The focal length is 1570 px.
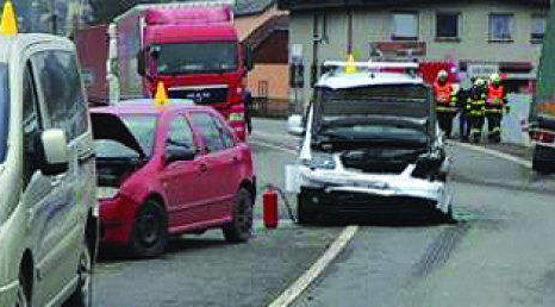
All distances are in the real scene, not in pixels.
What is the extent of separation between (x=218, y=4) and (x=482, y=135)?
10659 millimetres

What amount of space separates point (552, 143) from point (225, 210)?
13.8 meters

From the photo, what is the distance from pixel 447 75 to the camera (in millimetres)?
42971

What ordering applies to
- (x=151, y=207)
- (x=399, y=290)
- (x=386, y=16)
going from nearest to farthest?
(x=399, y=290)
(x=151, y=207)
(x=386, y=16)

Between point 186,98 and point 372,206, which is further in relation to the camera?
point 186,98

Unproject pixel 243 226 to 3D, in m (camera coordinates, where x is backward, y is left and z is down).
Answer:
(-18.39, 0.40, 0.86)

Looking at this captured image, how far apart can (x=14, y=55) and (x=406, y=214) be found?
38.1 feet

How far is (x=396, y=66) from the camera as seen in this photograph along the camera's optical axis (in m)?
31.5

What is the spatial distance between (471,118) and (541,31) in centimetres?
3196

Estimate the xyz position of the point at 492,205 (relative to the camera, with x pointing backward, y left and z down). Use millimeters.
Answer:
(-24456, -3294, 796)

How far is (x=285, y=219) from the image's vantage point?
2206 centimetres

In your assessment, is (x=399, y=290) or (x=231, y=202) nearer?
(x=399, y=290)

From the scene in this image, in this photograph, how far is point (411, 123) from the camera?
20994mm

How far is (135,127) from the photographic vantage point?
16684mm

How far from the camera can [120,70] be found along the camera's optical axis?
156 ft

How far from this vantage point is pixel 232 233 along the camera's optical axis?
18.2 m

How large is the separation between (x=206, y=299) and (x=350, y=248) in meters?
4.75

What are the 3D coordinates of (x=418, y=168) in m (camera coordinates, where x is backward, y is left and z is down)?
(-20.34, -1.80, 0.19)

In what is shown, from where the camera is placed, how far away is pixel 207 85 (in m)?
38.5

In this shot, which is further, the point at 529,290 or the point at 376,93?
the point at 376,93

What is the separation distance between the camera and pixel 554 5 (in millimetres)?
29426

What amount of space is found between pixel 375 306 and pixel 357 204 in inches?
301

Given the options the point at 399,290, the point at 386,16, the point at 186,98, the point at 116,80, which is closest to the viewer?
the point at 399,290
